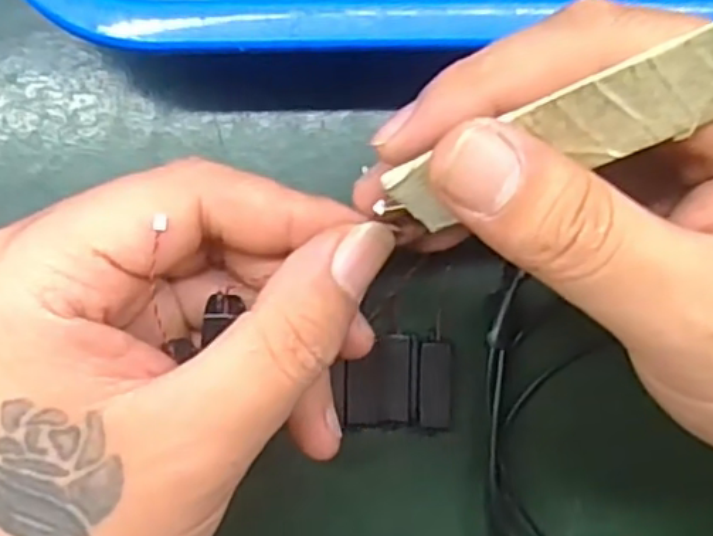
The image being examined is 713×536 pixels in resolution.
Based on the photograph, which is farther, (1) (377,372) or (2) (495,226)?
(1) (377,372)

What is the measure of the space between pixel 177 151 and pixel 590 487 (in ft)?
0.563

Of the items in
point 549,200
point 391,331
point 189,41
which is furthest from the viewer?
point 391,331

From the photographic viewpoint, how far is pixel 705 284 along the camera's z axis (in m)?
0.156

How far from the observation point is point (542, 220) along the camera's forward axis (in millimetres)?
155

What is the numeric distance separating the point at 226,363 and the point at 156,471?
27 mm

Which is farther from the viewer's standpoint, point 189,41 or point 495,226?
point 189,41

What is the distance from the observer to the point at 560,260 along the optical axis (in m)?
0.158

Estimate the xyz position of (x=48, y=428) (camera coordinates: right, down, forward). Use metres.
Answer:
(-0.064, 0.034, 0.165)

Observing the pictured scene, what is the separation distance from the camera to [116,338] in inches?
6.95

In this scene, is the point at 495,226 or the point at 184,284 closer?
the point at 495,226

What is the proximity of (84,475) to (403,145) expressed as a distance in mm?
96

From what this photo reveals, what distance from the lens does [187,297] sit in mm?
213

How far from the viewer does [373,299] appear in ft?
0.782

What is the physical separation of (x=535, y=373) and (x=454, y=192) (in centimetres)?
12.1

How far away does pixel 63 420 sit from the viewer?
0.166m

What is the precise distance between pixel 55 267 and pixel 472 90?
9.4cm

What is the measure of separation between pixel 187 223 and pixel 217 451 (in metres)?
0.050

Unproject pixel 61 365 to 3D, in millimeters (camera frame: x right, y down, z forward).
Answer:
(-62, 20, 167)

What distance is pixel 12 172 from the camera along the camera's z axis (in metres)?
0.242

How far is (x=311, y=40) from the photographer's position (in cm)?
20.1

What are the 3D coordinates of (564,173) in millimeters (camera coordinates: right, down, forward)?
(41, -18, 156)

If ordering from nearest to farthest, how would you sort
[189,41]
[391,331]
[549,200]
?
[549,200] < [189,41] < [391,331]
